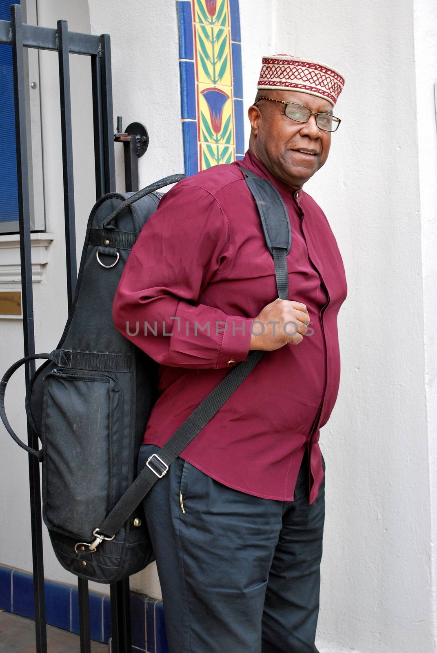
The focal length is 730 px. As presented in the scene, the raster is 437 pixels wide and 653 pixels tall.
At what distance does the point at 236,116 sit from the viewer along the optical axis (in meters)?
2.48

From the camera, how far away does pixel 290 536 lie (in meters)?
1.97

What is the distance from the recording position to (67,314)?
2953 mm

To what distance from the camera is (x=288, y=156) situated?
70.6 inches

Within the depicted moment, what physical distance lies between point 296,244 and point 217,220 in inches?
9.3

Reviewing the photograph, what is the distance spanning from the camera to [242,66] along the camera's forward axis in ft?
8.30

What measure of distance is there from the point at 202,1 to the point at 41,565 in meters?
1.85

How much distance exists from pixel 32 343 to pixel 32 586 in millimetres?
1514

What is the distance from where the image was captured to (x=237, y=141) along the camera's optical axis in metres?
2.48

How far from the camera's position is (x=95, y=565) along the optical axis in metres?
1.84

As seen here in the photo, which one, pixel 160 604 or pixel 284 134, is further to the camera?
pixel 160 604

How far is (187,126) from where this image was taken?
2.33m

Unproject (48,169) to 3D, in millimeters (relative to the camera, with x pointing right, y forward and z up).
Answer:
(-693, 2986, 641)

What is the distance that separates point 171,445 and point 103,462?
0.64 ft

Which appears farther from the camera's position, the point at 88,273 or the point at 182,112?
the point at 182,112

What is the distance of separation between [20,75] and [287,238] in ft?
3.06

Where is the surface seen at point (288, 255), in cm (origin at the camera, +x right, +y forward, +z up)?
(17, 177, 17)

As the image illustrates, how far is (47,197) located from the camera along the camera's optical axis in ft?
9.87

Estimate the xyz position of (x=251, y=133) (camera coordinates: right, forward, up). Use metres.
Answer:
(0.09, 1.89, 0.50)

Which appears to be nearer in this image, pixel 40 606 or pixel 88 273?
pixel 88 273

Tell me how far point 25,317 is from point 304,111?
0.99 meters
